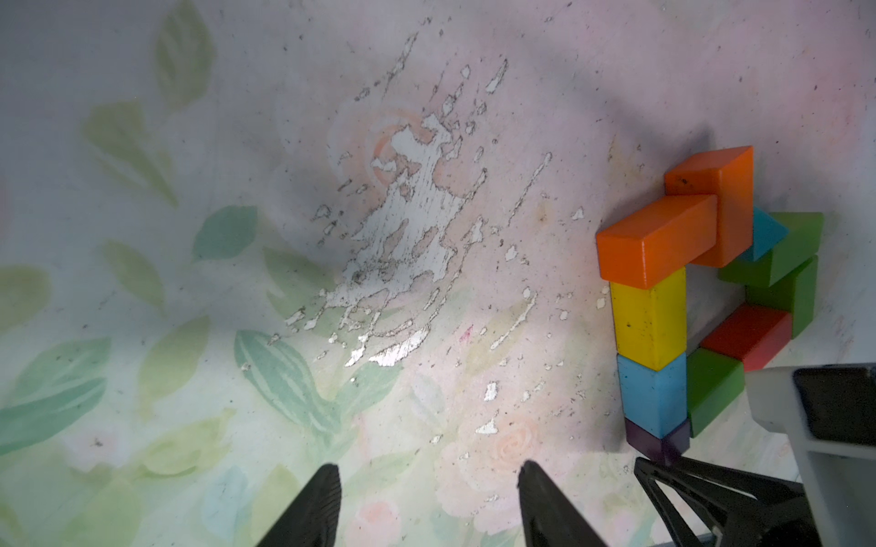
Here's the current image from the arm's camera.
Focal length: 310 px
<question>Sideways, where's the floral table covering seen at <142, 331> compared to the fingertips? Round it. Tell me briefly.</question>
<answer>That's 11 cm left.</answer>
<question>How far forward along the approach axis does the floral table covering seen at <142, 331> sit relative to the gripper's fingertips? Round it. Tell me briefly.</question>
<answer>Still 3 cm.</answer>
